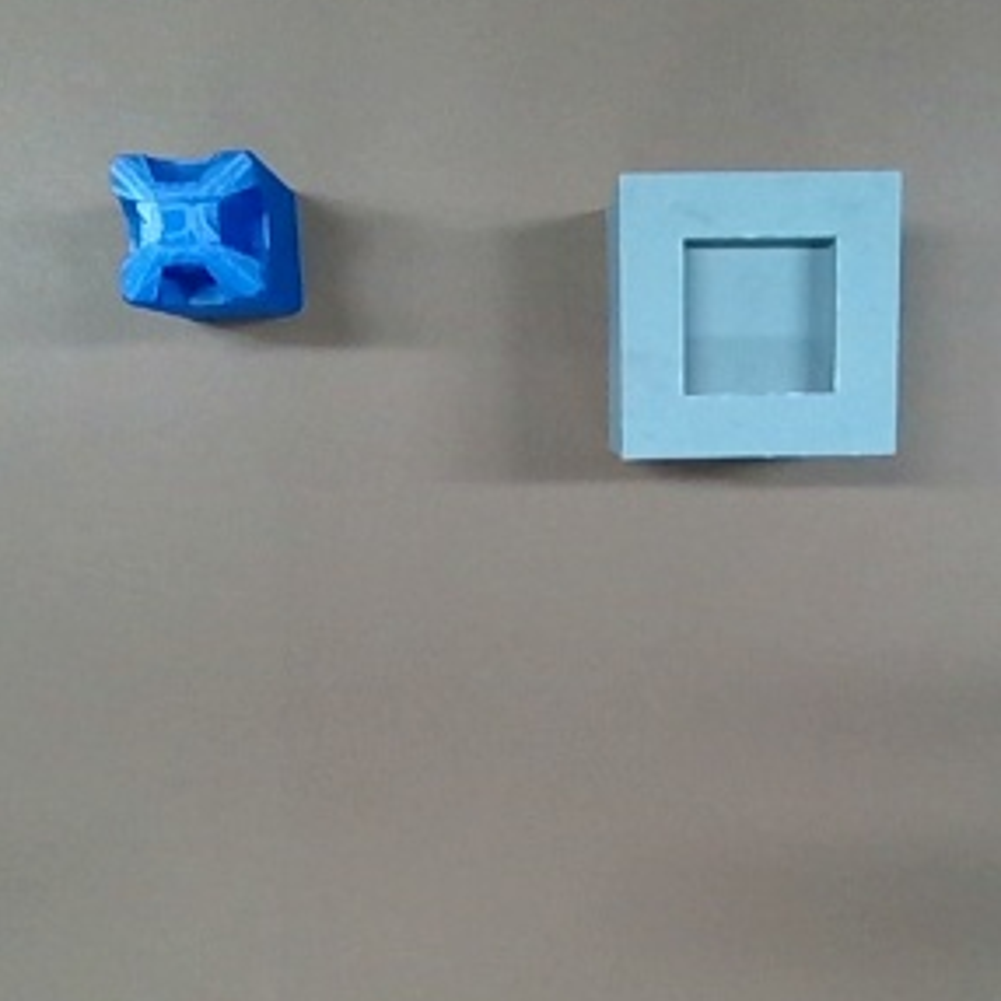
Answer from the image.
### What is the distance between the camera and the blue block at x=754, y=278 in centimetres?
44.0 centimeters

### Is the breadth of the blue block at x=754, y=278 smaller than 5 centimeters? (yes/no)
no

